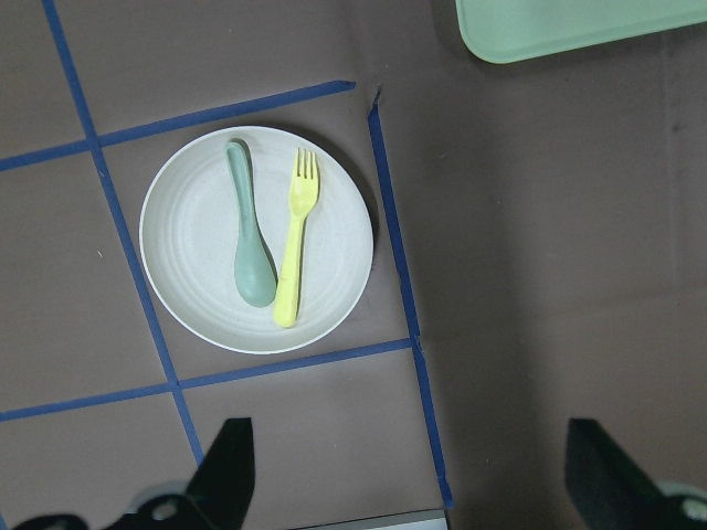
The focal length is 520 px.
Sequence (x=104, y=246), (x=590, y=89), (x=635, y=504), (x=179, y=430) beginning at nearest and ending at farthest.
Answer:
1. (x=635, y=504)
2. (x=590, y=89)
3. (x=104, y=246)
4. (x=179, y=430)

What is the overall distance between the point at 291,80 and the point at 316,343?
24.2 centimetres

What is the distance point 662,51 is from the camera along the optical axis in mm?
415

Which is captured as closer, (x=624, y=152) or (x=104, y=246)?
(x=624, y=152)

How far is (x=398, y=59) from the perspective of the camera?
42.3 centimetres

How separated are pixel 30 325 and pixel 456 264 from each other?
41.4 cm

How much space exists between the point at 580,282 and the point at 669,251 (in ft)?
0.269

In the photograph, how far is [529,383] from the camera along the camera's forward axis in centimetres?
50.4

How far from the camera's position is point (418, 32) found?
417mm

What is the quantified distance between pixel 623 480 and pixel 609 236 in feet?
1.295

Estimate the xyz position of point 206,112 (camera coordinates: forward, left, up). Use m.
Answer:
(0.440, 0.134, 0.130)

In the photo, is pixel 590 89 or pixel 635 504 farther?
pixel 590 89

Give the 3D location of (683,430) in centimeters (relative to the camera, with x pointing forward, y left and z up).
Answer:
(51.4, -32.0, -16.6)

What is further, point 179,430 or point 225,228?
point 179,430

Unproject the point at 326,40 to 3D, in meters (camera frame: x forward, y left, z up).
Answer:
(0.420, 0.029, 0.183)

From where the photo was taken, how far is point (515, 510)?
0.547 metres

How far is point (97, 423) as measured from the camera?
53.0 cm

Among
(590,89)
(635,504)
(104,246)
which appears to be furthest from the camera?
(104,246)

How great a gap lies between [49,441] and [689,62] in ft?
2.293

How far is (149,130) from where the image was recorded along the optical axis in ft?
1.461

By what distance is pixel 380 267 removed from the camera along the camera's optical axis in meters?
0.476

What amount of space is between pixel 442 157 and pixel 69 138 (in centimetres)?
32.4

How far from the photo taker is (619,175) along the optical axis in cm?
44.4
